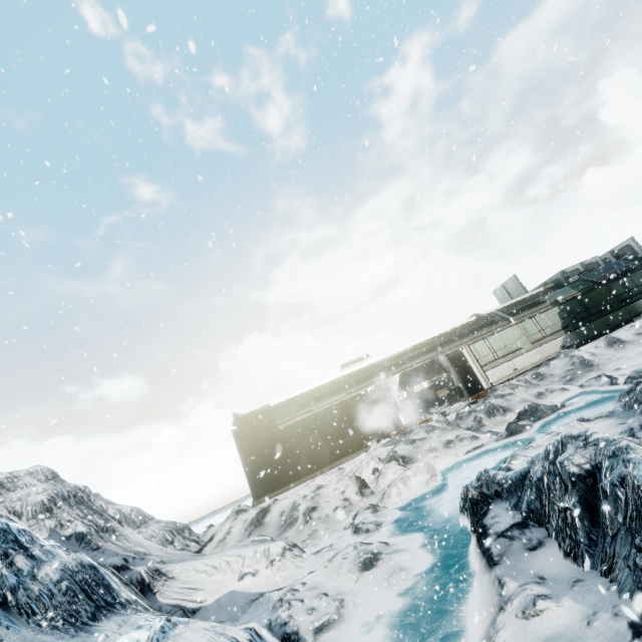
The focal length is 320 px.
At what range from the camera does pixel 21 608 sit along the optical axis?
5.55 m

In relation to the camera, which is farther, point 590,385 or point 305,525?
point 590,385

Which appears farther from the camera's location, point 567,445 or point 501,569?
point 567,445

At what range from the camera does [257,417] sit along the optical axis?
1947 centimetres

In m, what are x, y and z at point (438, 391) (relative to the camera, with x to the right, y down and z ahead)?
(9.78, 5.87, 26.62)

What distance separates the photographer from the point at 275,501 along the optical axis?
12.4 metres

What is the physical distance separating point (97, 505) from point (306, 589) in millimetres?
9242

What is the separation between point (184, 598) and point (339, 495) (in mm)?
5109

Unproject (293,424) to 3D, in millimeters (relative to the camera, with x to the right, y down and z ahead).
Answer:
(-1474, 5549, 17156)

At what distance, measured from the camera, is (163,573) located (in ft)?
26.4

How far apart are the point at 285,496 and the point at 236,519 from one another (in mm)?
2391

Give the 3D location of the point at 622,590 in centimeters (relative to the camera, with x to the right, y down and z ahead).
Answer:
(287, 257, 306)

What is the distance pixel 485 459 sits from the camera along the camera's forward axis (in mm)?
10578

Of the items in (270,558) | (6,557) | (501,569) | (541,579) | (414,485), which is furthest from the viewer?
(414,485)

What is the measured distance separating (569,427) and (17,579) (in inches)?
511

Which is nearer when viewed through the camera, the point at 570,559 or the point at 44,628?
the point at 570,559

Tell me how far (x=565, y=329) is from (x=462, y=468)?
576 inches

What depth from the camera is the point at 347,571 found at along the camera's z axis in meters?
6.20

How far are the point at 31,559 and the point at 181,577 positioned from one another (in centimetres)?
330

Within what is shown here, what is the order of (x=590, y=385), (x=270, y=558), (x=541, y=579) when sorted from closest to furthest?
(x=541, y=579) → (x=270, y=558) → (x=590, y=385)

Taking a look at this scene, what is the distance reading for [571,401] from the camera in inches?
510

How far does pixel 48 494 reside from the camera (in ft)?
33.8

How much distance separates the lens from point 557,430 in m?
9.00
